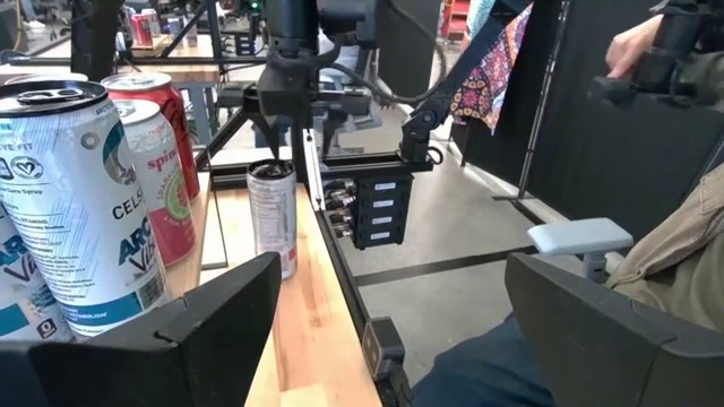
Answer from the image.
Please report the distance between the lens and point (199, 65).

approx. 63.6 inches

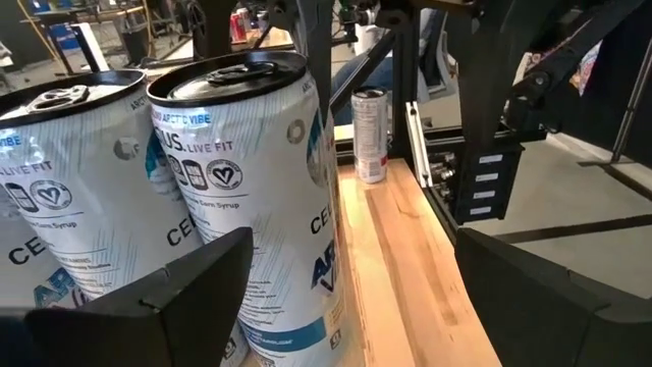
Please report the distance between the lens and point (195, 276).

approx. 2.7 inches

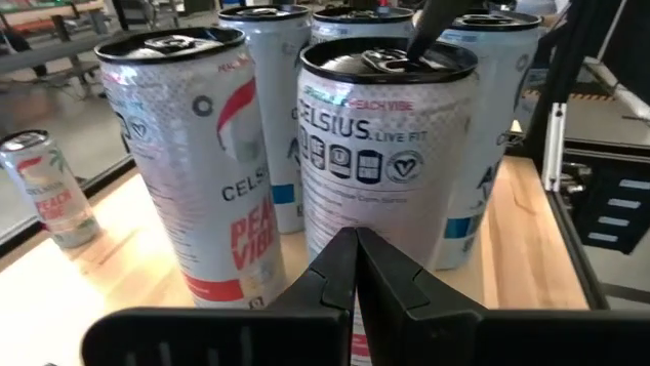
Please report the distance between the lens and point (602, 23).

approx. 19.5 inches

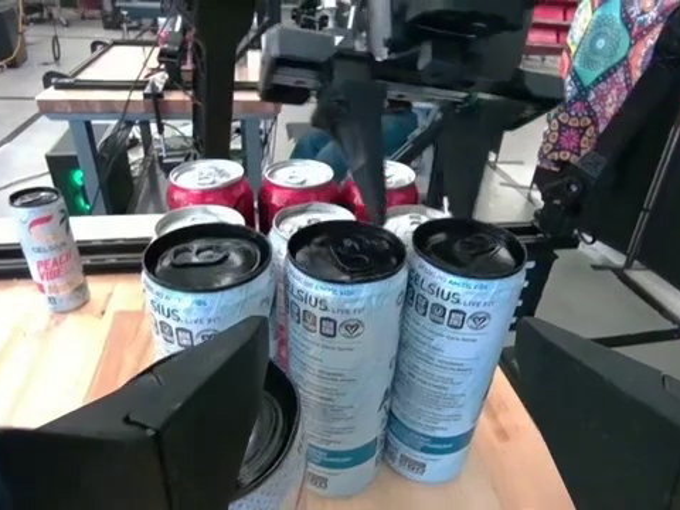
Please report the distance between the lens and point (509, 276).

approx. 7.9 inches

